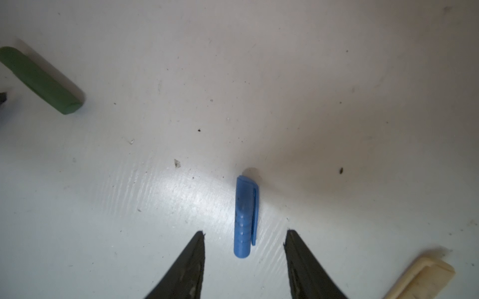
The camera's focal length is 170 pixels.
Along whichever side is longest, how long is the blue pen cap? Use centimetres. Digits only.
5.7

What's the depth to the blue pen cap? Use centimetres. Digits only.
11.9

